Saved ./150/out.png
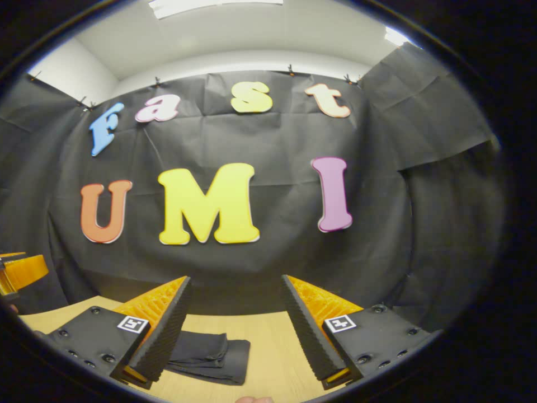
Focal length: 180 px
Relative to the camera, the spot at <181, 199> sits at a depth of 24.4 inches.
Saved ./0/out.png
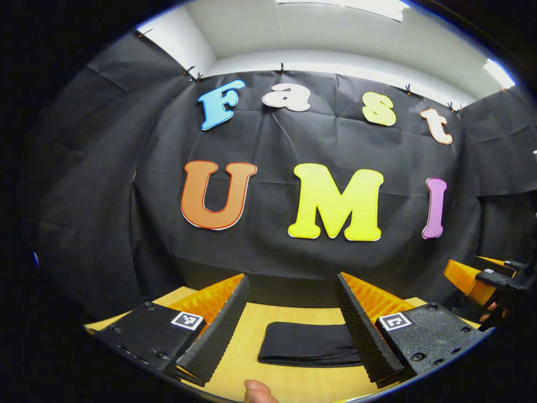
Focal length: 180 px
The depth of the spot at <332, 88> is 29.7 inches.
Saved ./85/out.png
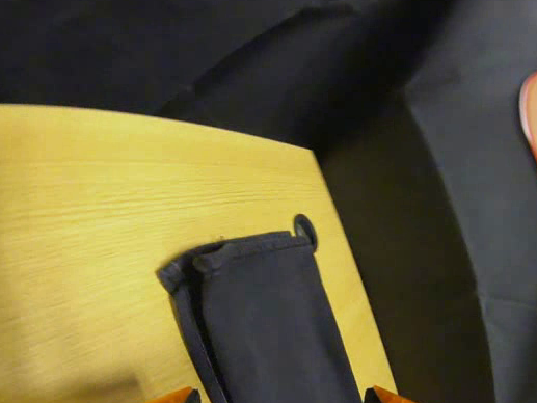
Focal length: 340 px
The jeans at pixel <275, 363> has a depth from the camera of 10.4 inches.
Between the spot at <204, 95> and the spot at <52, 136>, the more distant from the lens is the spot at <204, 95>.
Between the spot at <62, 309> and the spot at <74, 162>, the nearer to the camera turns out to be the spot at <62, 309>.
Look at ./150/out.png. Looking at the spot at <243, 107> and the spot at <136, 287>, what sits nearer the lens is the spot at <136, 287>.
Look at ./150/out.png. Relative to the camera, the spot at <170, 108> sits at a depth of 26.4 inches.
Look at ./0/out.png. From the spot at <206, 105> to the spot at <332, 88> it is 27.4 inches.
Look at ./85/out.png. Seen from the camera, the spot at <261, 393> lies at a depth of 9.1 inches.
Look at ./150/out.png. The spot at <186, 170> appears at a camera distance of 25.5 inches.
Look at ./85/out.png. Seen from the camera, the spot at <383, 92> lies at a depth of 19.4 inches.
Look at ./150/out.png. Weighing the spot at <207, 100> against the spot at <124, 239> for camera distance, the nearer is the spot at <124, 239>.
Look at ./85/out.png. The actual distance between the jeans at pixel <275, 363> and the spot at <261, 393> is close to 1.5 inches.
